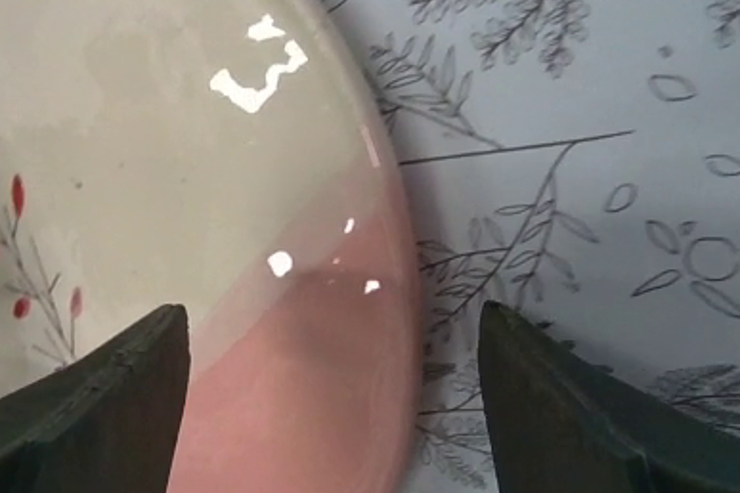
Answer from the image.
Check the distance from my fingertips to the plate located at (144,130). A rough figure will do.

78 millimeters

